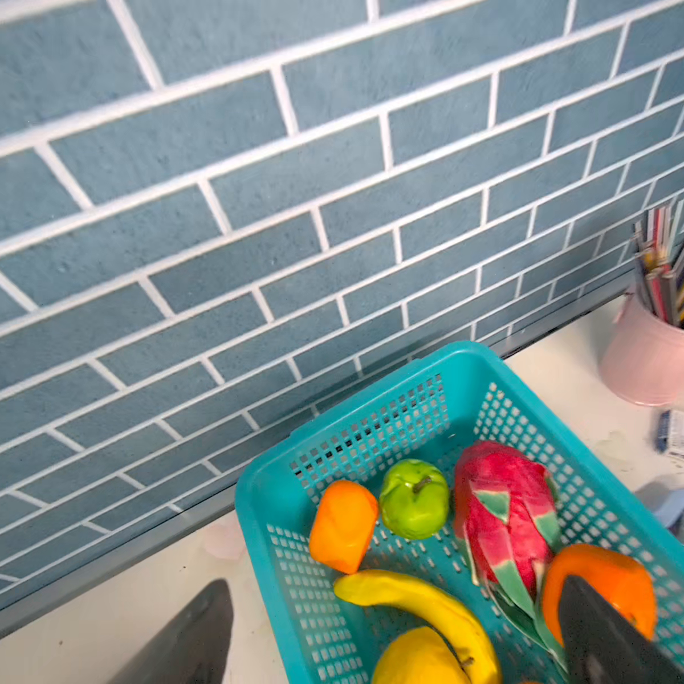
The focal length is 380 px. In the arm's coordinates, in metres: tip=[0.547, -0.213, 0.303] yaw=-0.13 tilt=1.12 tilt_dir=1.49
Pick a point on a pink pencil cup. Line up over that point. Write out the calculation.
Pink pencil cup: at (655, 357)
Spot straight below the gripper: (420, 657)
Gap right in the picture ≈ 0.248 m
Gap up in the picture ≈ 0.226 m
Picture right, in the arm's axes = (cos(yaw), sin(yaw)) = (cos(-0.13), sin(-0.13)) = (0.992, -0.130)
Picture up, in the arm's axes = (-sin(yaw), cos(yaw)) = (0.130, 0.992)
Move = gap right * picture right + gap up * picture up = 0.248 * (0.992, -0.130) + 0.226 * (0.130, 0.992) = (0.275, 0.192) m
Target = tip + move = (0.547, -0.213) + (0.275, 0.192) = (0.822, -0.021) m
Length of the move = sqrt(0.275^2 + 0.192^2) = 0.335 m
Lined up before the move (within 0.02 m)? 0.335 >= 0.02, so no
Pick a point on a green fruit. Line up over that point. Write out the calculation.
Green fruit: at (416, 488)
Spot straight below the gripper: (420, 657)
Gap right in the picture ≈ 0.002 m
Gap up in the picture ≈ 0.118 m
Picture right, in the arm's axes = (cos(yaw), sin(yaw)) = (cos(-0.13), sin(-0.13)) = (0.992, -0.130)
Picture up, in the arm's axes = (-sin(yaw), cos(yaw)) = (0.130, 0.992)
Move = gap right * picture right + gap up * picture up = 0.002 * (0.992, -0.130) + 0.118 * (0.130, 0.992) = (0.017, 0.117) m
Target = tip + move = (0.547, -0.213) + (0.017, 0.117) = (0.564, -0.096) m
Length of the move = sqrt(0.017^2 + 0.117^2) = 0.118 m
Lined up before the move (within 0.02 m)? 0.118 >= 0.02, so no
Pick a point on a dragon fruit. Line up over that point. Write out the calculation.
Dragon fruit: at (504, 523)
Spot straight below the gripper: (420, 657)
Gap right in the picture ≈ 0.069 m
Gap up in the picture ≈ 0.077 m
Picture right, in the arm's axes = (cos(yaw), sin(yaw)) = (cos(-0.13), sin(-0.13)) = (0.992, -0.130)
Picture up, in the arm's axes = (-sin(yaw), cos(yaw)) = (0.130, 0.992)
Move = gap right * picture right + gap up * picture up = 0.069 * (0.992, -0.130) + 0.077 * (0.130, 0.992) = (0.078, 0.067) m
Target = tip + move = (0.547, -0.213) + (0.078, 0.067) = (0.625, -0.146) m
Length of the move = sqrt(0.078^2 + 0.067^2) = 0.103 m
Lined up before the move (within 0.02 m)? 0.103 >= 0.02, so no
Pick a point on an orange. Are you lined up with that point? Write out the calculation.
Orange: at (347, 511)
Spot straight below the gripper: (420, 657)
Gap right in the picture ≈ -0.059 m
Gap up in the picture ≈ 0.099 m
Picture right, in the arm's axes = (cos(yaw), sin(yaw)) = (cos(-0.13), sin(-0.13)) = (0.992, -0.130)
Picture up, in the arm's axes = (-sin(yaw), cos(yaw)) = (0.130, 0.992)
Move = gap right * picture right + gap up * picture up = -0.059 * (0.992, -0.130) + 0.099 * (0.130, 0.992) = (-0.046, 0.106) m
Target = tip + move = (0.547, -0.213) + (-0.046, 0.106) = (0.501, -0.107) m
Length of the move = sqrt((-0.046)^2 + 0.106^2) = 0.116 m
Lined up (within 0.02 m)? 0.116 >= 0.02, so no
